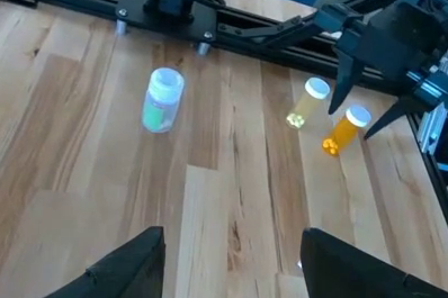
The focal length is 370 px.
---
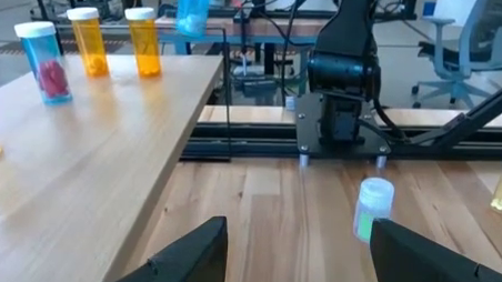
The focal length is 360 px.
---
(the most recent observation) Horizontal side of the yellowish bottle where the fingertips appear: right
